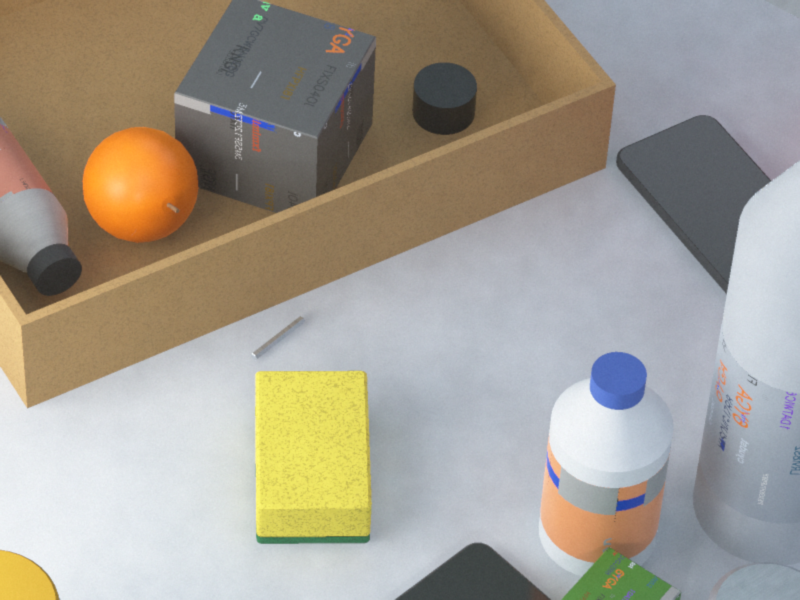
Question: Looking at this photo, what's the depth of the sponge near <312, 457> in metres? Digits only.
Answer: 1.91

Question: distance from the sponge near <312, 457> to the cap near <444, 98> in metres? Digits only.
Answer: 0.30

Question: Does the cap near <444, 98> or the bottle near <605, 466> sit farther from the camera?
Answer: cap

Question: Tell me if the spot at <350, 588> is beyond 1 metre from the camera. Return a boolean.
Answer: true

Question: What's the straight distance from the spot at <776, 146> over to the bottle near <605, 466> in metres? Digits only.
Answer: 0.37

